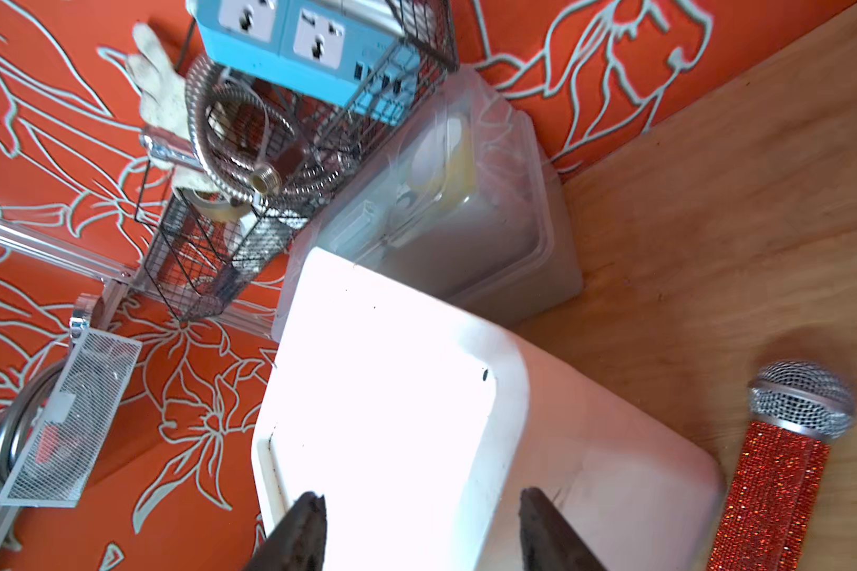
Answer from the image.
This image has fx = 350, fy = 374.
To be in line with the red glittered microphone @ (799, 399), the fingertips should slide 25 centimetres right.
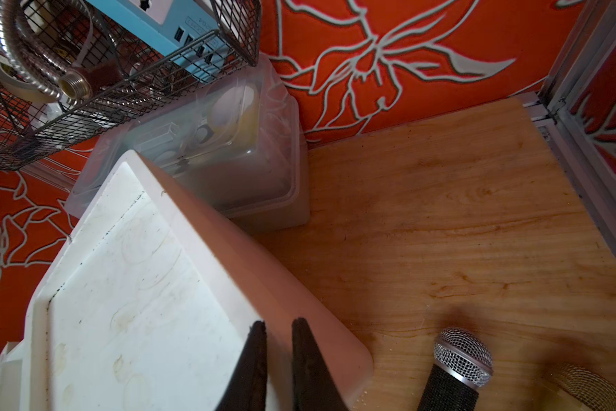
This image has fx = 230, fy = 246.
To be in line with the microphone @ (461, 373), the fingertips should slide 18 centimetres right.
